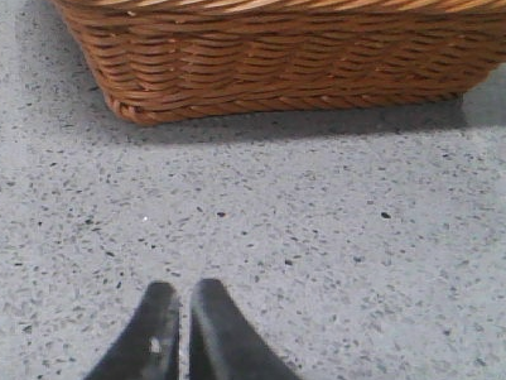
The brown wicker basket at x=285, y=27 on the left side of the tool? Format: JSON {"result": false}
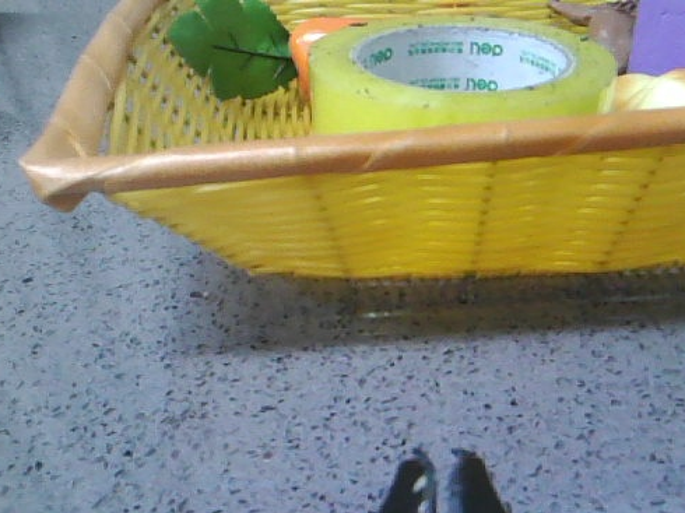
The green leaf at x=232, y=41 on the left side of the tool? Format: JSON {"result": true}
